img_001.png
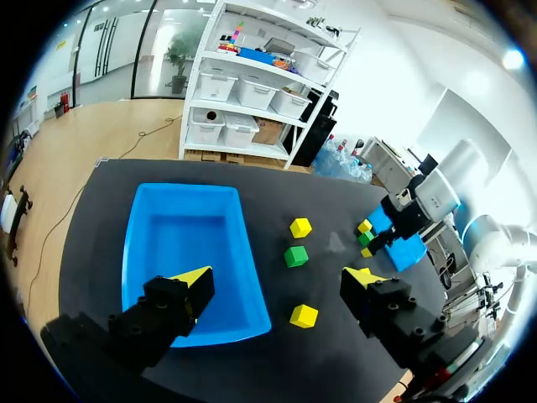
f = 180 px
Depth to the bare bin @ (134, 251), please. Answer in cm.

Around 17.6 cm.

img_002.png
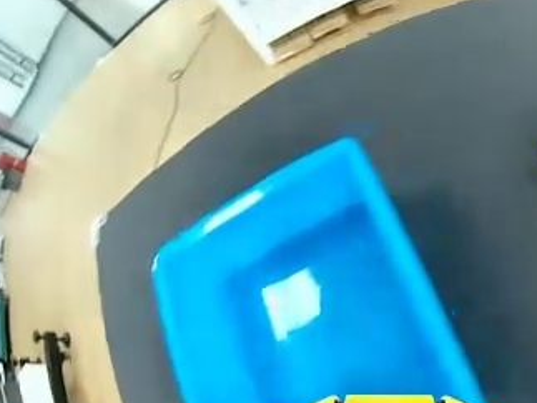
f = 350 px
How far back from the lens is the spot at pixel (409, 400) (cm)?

Around 9.3 cm.

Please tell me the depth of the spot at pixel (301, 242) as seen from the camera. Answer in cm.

Around 26.8 cm.

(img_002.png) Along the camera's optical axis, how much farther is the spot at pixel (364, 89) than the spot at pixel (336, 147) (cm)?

Around 9.5 cm.

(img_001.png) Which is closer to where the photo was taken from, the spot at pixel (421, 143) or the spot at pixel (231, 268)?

The spot at pixel (231, 268).

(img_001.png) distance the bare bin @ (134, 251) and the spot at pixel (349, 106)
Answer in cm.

Around 254.0 cm.

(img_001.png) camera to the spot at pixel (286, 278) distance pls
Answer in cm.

Around 29.8 cm.

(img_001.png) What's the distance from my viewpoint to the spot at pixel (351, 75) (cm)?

Around 162.4 cm.

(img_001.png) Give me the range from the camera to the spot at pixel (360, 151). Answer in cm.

Around 255.9 cm.

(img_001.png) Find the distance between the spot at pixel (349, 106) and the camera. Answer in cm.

Around 195.5 cm.

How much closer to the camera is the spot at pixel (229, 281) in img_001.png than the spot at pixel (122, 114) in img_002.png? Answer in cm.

181.8 cm.

